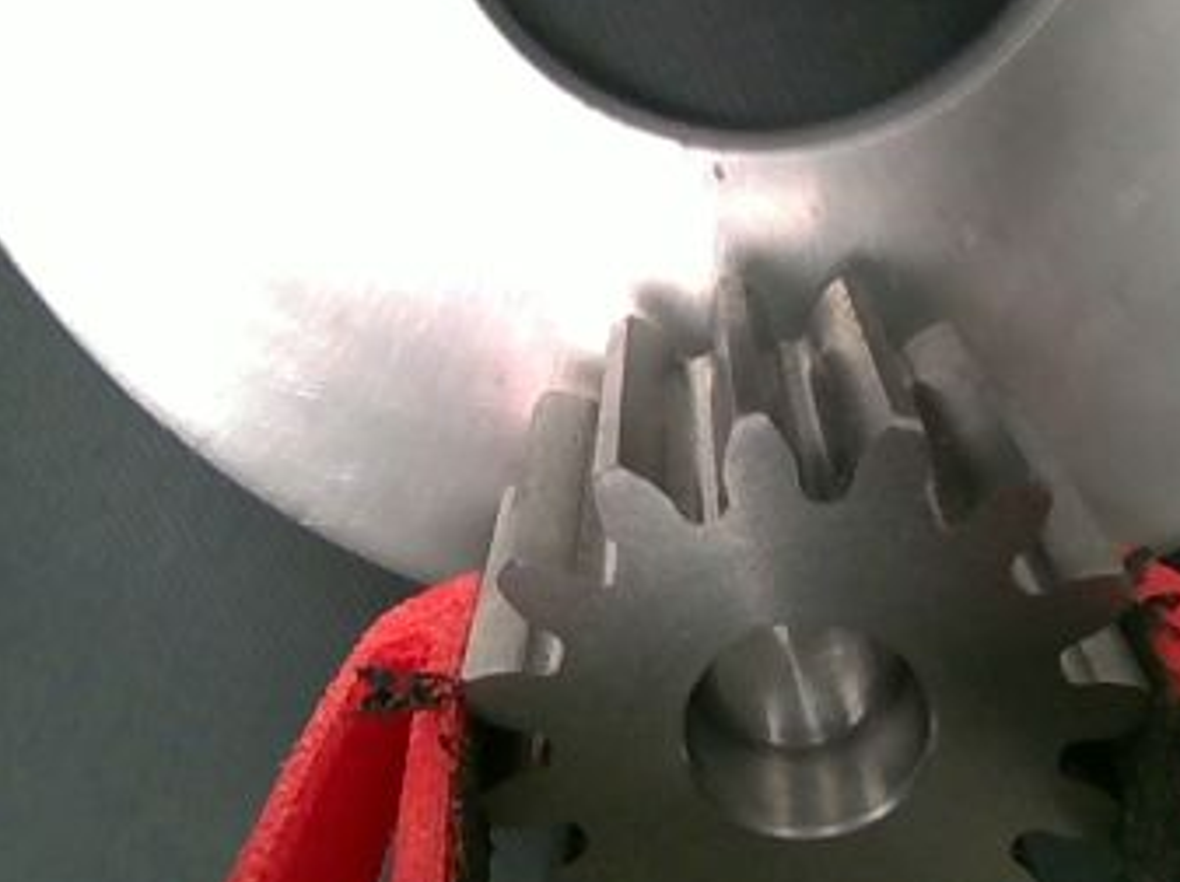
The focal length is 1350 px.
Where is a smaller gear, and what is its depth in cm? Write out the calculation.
Position in the image: (908, 614)
Edges: (477, 624), (1111, 624)
Apparent size = 1111 - 477 = 634 px
Real size ≈ 3.8 cm
Depth = focal length * real size / apparent size = 1350 * 3.8 / 634 = 8.1 cm
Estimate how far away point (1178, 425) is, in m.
0.113
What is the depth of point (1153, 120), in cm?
10.4
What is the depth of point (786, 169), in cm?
10.9
